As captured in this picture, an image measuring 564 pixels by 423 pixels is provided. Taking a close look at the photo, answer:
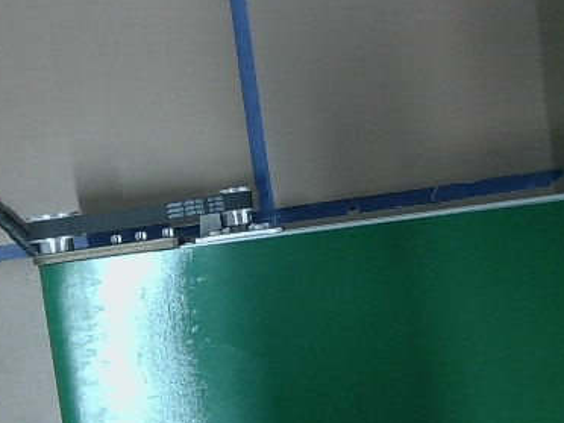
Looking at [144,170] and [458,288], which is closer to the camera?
[458,288]

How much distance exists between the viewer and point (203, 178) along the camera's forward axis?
0.447 m

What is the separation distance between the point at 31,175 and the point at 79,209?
38 millimetres

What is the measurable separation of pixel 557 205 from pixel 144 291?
0.734 ft

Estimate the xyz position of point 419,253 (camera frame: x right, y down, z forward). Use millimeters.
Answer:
(73, 23, 377)

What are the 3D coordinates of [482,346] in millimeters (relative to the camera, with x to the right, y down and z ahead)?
(107, 72, 380)

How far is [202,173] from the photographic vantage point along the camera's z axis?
44.7 cm

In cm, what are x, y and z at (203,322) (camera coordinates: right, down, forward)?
(-4.2, 6.0, 37.6)

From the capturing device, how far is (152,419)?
37.8cm

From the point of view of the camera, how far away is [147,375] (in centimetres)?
37.7

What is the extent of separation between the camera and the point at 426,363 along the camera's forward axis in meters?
0.380

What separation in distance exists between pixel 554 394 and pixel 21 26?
38.3 cm

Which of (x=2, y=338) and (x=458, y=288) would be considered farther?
(x=2, y=338)

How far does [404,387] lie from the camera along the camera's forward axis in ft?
1.247

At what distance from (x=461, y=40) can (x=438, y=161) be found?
7.7cm

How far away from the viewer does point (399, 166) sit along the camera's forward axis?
1.474ft

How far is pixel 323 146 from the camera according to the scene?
1.469 feet

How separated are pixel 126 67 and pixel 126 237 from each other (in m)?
0.121

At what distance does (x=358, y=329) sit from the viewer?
37.8cm

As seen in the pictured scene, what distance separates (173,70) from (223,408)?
210 millimetres

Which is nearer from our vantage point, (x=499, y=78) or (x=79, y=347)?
(x=79, y=347)
